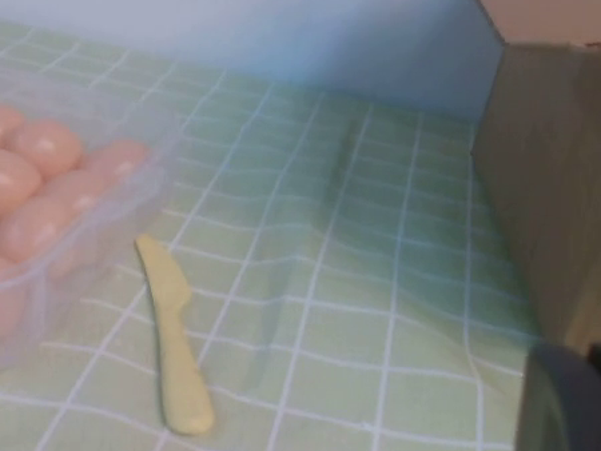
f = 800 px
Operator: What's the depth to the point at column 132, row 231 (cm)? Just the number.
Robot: 46.6
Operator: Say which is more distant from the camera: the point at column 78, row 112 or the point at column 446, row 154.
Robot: point at column 446, row 154
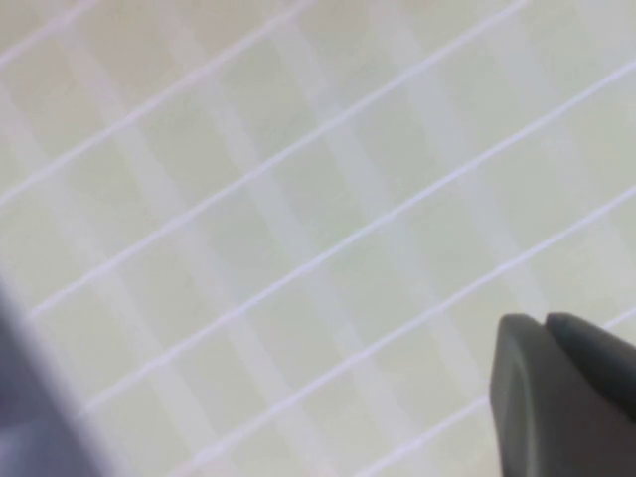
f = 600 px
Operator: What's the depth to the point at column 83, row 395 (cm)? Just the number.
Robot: 27.4
